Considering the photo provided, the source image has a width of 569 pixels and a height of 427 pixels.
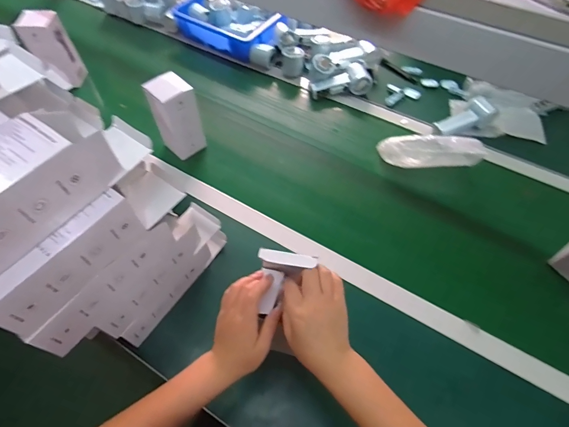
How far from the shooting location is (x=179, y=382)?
0.381m

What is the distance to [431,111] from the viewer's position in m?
0.857

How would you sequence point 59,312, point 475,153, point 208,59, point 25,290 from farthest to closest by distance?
point 208,59 > point 475,153 > point 59,312 > point 25,290

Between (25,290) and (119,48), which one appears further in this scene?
(119,48)

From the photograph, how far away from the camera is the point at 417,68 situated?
3.181ft

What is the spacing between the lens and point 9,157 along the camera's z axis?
0.301 metres

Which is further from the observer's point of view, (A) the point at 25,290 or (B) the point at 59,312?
(B) the point at 59,312

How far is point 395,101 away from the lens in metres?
0.880

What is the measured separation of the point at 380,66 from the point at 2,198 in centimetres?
94.5

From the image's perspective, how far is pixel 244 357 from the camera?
0.392 meters

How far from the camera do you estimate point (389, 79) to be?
0.931 m

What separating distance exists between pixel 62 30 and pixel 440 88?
1.009m

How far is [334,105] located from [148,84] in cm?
46.9

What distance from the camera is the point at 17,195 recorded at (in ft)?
0.957

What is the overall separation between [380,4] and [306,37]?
2.481 ft

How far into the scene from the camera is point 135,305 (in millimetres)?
484

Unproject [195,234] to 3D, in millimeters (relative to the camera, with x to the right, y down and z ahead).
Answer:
(-141, 34, 534)

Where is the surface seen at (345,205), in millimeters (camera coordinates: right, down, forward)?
(148, -20, 814)

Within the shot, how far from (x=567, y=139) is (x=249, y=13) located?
3.192 feet

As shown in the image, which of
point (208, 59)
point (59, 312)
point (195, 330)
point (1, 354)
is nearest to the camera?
point (59, 312)

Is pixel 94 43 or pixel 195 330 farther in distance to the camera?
pixel 94 43

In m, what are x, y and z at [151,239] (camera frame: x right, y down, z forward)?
(-0.175, 0.034, 0.440)

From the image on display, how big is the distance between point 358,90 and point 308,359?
2.463 feet
